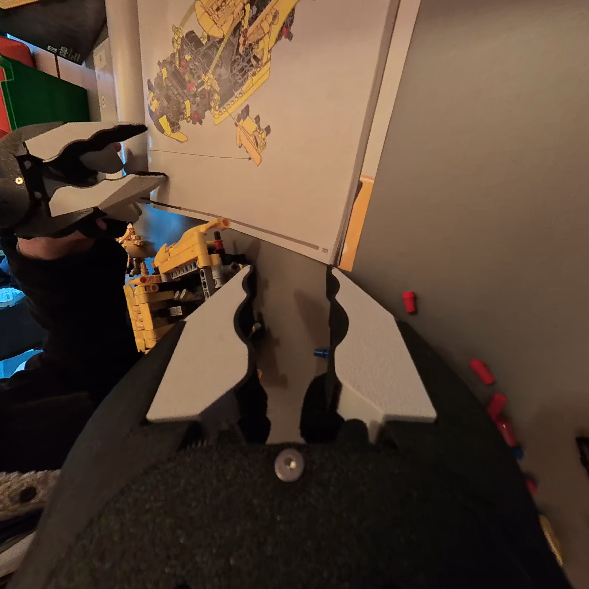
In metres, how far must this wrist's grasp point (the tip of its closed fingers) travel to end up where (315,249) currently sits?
0.021

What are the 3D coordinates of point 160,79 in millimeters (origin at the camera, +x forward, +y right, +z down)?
(229, -124, -199)

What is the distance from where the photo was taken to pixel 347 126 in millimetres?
131

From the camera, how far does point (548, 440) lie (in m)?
0.097

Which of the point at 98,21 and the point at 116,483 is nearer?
the point at 116,483

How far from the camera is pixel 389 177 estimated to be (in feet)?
0.398

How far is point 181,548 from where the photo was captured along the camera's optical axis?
4.0 cm

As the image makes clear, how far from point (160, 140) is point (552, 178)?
0.299 meters

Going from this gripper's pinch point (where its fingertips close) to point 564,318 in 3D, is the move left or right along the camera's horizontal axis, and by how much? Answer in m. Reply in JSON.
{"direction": "right", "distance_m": 0.097}

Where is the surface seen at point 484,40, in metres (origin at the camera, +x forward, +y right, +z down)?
(0.090, 0.069, -0.093)

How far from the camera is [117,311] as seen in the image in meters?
0.387

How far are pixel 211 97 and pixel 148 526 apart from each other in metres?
0.252

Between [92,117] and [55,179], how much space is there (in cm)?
34.7

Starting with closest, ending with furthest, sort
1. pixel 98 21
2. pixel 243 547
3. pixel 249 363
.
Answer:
pixel 243 547, pixel 249 363, pixel 98 21

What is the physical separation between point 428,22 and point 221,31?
0.496ft

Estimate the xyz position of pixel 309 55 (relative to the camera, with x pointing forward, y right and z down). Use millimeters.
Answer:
(138, 8, -133)

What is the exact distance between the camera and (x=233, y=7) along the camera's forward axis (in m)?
0.167

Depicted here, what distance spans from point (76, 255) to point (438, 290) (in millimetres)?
387

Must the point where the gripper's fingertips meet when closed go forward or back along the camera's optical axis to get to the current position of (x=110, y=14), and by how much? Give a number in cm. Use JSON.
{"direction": "forward", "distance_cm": 8.7}

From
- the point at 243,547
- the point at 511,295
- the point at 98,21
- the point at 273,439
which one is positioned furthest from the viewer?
the point at 98,21

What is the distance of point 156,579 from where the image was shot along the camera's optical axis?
0.121 ft

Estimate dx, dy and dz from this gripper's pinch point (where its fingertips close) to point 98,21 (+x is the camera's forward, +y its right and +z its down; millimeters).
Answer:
(176, -260, -348)

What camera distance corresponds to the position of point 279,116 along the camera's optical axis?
0.523 ft

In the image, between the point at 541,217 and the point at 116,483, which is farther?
the point at 541,217

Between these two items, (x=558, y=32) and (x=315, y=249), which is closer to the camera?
(x=558, y=32)

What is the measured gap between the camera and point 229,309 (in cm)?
9.9

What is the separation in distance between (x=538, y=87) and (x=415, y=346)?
97 mm
